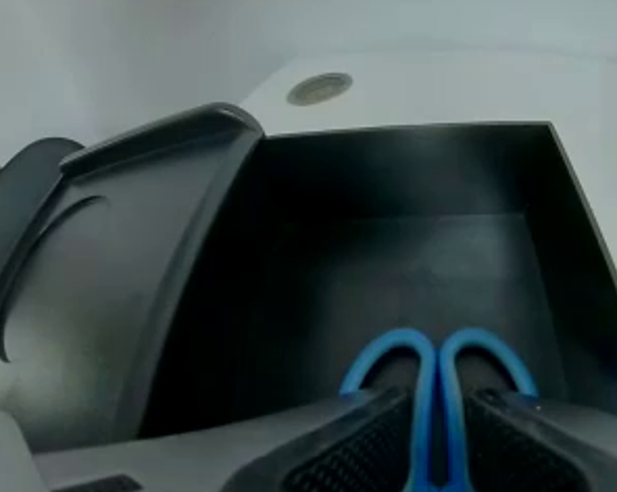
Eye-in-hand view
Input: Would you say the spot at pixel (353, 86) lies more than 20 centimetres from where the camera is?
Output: Yes
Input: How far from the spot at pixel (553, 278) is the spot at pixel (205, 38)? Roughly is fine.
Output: 52 centimetres
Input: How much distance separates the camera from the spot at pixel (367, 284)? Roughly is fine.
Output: 14 centimetres
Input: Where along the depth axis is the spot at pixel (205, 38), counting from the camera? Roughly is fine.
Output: 43 centimetres
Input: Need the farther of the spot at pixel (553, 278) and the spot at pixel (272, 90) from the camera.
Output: The spot at pixel (272, 90)
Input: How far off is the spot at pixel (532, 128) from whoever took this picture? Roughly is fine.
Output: 9 centimetres
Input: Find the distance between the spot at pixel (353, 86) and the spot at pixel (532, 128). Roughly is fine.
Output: 22 centimetres
